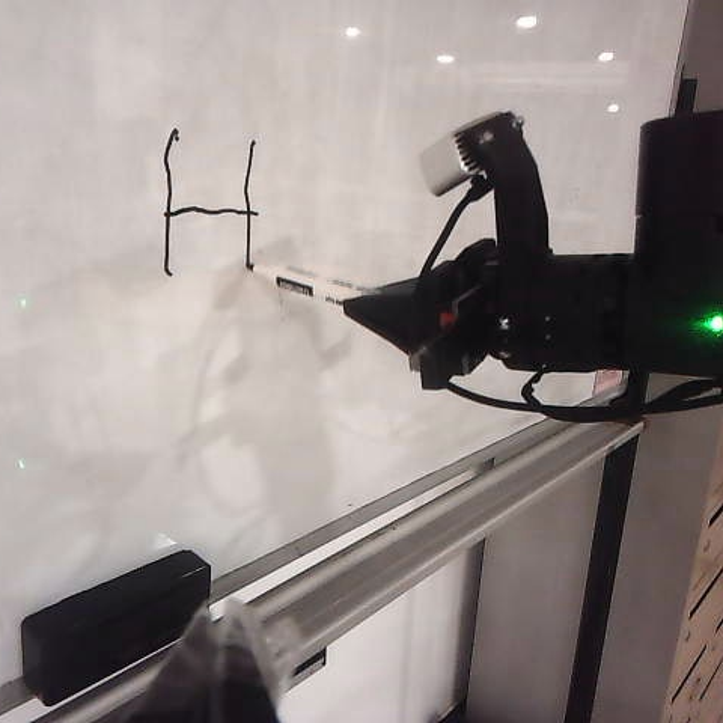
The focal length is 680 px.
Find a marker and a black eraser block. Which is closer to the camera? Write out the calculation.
Marker: pixel (291, 279), depth ≈ 48.2 cm
Black eraser block: pixel (107, 625), depth ≈ 42.1 cm
Depths: 42.1 < 48.2
Answer: black eraser block
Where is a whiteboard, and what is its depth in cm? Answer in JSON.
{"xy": [23, 407], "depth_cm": 37.4}
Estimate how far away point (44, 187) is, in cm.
35.2
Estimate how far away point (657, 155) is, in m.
0.285
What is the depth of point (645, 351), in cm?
30.4
